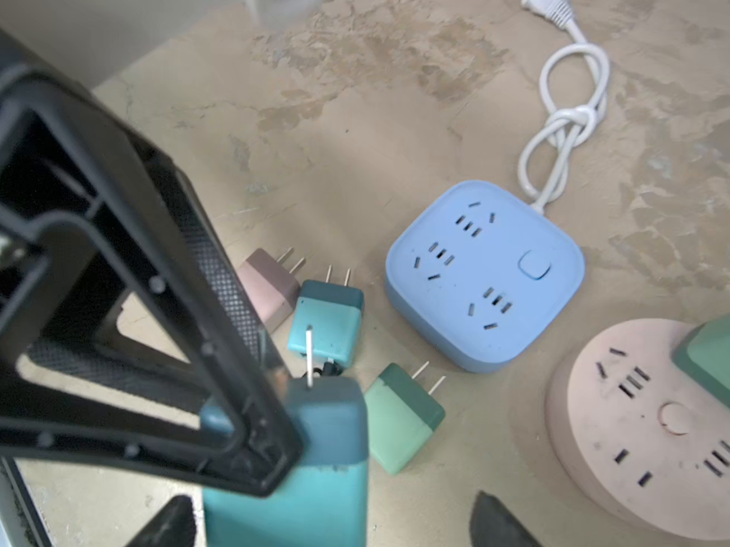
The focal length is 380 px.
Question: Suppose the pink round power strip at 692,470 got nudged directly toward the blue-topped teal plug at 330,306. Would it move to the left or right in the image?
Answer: Left

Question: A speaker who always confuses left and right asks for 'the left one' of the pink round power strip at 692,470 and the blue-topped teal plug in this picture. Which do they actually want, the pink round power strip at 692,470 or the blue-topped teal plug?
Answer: The pink round power strip

